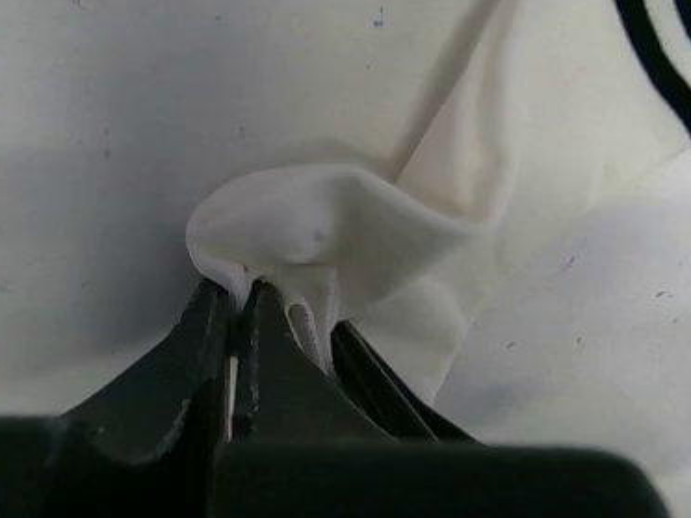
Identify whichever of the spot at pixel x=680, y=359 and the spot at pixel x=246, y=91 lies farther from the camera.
spot at pixel x=680, y=359
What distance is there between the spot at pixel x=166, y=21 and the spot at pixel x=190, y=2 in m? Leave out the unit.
0.005
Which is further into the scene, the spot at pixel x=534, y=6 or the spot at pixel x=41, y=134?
spot at pixel x=534, y=6
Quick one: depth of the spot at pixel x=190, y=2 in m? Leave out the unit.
0.112
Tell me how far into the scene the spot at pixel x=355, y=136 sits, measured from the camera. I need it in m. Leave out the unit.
0.145
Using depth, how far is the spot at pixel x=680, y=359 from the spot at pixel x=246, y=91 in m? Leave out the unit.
0.215
